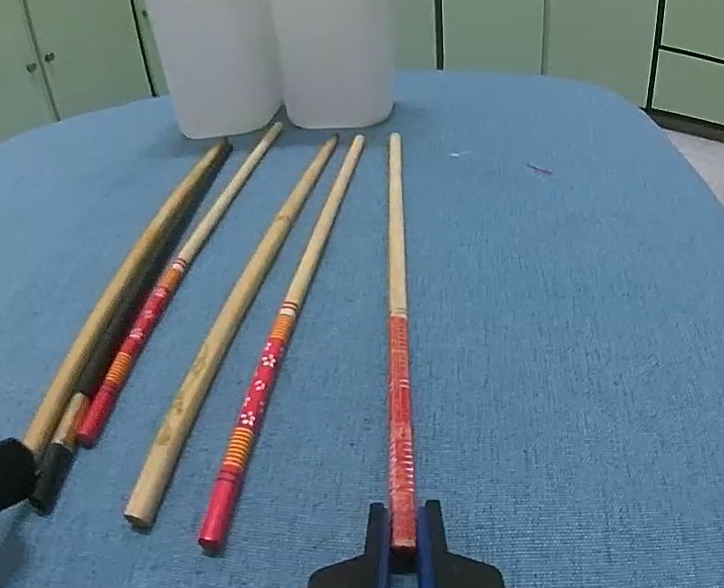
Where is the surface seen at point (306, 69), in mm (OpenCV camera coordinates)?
(-34, -132, 303)

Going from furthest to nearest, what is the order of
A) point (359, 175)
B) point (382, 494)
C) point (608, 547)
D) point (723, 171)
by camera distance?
1. point (723, 171)
2. point (359, 175)
3. point (382, 494)
4. point (608, 547)

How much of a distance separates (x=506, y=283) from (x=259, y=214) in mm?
120

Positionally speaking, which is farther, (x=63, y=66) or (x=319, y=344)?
(x=63, y=66)

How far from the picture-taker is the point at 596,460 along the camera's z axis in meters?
0.132

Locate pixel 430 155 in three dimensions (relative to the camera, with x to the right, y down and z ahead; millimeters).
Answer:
(36, -75, 289)

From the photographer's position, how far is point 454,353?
170mm

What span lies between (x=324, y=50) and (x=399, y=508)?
25.7 cm

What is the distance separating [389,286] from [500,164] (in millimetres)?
120

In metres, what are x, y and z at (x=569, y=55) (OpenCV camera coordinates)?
(0.664, -0.820, 1.625)

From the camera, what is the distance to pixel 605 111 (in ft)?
1.131

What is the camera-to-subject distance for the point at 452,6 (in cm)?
169.2

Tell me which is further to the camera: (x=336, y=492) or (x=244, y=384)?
(x=244, y=384)

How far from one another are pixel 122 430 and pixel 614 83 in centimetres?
187.8

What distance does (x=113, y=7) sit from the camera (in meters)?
1.541

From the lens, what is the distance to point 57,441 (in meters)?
0.151

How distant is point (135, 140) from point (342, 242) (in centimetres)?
23.2

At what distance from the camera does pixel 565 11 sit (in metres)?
1.540

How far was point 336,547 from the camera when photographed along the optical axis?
0.399ft

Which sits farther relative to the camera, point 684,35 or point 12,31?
point 684,35

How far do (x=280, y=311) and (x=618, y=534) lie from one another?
0.127 meters

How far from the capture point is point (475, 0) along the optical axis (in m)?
1.643

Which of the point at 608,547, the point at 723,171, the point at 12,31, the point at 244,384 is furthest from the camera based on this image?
the point at 723,171
